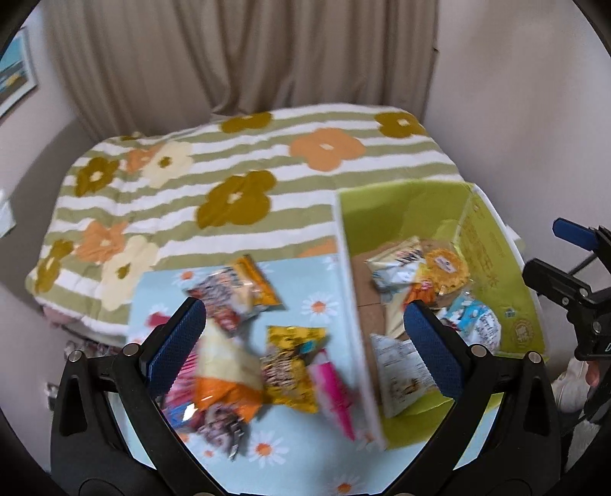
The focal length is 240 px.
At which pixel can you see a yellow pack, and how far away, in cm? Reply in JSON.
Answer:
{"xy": [294, 366], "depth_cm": 24.6}

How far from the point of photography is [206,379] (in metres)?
0.189

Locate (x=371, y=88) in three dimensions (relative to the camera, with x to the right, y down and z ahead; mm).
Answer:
(374, -831, 1134)

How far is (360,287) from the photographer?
34.9cm

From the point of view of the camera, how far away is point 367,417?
0.504 feet

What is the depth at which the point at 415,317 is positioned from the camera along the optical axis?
0.318 ft

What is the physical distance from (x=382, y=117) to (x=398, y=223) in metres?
0.876

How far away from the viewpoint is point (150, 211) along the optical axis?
2.485 feet

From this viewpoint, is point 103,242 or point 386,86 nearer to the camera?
point 103,242

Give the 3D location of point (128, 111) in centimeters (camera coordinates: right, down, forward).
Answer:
(-115.6, -79.1, 104.8)

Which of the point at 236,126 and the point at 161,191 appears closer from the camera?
the point at 161,191

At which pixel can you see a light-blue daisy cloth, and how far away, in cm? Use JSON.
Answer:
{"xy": [316, 289], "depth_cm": 36.6}

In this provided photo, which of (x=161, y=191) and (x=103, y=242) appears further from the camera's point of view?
(x=161, y=191)

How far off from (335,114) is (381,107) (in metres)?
0.303

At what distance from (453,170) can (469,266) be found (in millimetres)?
579

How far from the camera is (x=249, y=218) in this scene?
69.8 cm

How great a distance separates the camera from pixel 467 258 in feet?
1.132

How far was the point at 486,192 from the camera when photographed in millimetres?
788

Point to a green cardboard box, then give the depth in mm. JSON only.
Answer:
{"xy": [496, 244], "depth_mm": 271}

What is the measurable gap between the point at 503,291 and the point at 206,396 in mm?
408
